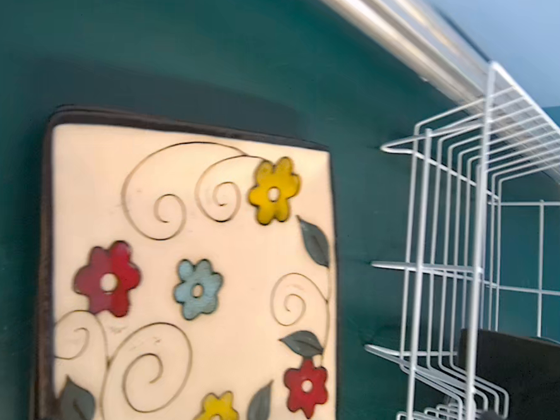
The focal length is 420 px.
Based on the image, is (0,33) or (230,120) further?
(230,120)

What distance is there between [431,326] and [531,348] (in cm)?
10.2

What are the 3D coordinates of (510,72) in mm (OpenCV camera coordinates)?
(256, -142, 474)

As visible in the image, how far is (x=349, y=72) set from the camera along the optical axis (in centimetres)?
39.7

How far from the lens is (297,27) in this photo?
35.4cm

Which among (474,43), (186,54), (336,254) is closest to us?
(186,54)

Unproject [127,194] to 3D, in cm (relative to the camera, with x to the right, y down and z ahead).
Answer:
(-8.5, -0.8, 23.3)

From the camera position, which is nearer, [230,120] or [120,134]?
[120,134]

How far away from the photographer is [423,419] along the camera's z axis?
41.1 cm

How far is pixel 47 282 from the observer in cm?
19.8

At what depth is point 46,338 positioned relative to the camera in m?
0.20

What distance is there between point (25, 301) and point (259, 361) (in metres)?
0.15

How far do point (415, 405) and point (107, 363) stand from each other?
1.154ft

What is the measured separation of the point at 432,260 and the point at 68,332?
1.284ft

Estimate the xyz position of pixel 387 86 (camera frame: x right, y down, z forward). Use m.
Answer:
(0.110, -0.118, 0.437)

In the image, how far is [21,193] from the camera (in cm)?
21.6

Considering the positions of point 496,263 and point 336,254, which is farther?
point 496,263

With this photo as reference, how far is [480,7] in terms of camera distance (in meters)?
0.37

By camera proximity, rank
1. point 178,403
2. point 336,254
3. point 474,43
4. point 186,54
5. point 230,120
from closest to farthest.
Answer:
point 178,403, point 186,54, point 230,120, point 336,254, point 474,43

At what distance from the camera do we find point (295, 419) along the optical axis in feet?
1.05

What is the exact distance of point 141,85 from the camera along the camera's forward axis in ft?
0.86

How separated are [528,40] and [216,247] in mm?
358

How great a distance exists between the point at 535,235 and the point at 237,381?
0.65 m
